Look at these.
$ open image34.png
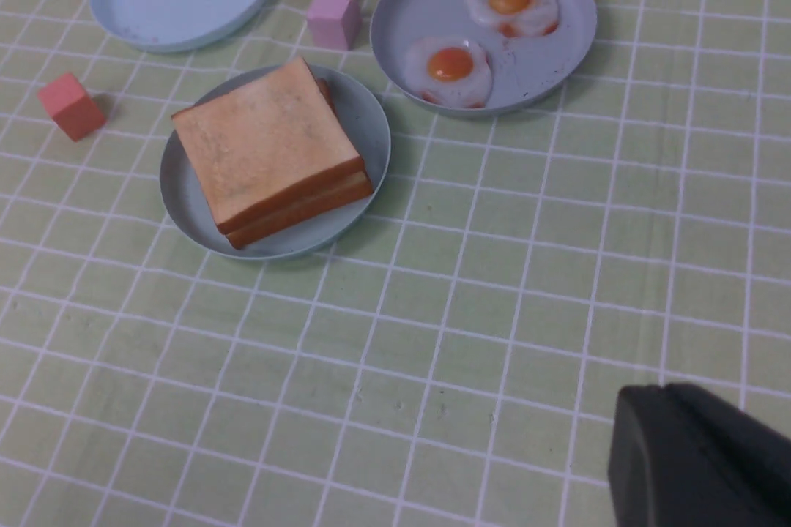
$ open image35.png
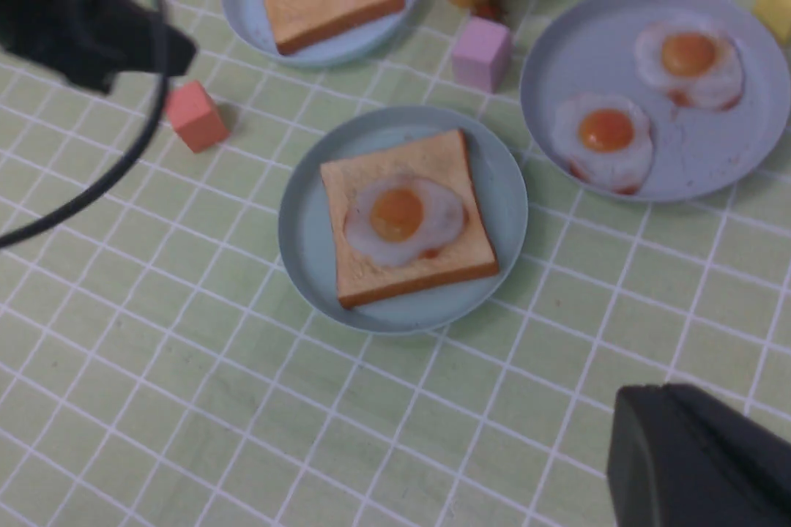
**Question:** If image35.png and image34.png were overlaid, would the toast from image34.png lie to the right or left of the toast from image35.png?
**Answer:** left

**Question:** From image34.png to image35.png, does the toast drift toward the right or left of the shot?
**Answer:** right

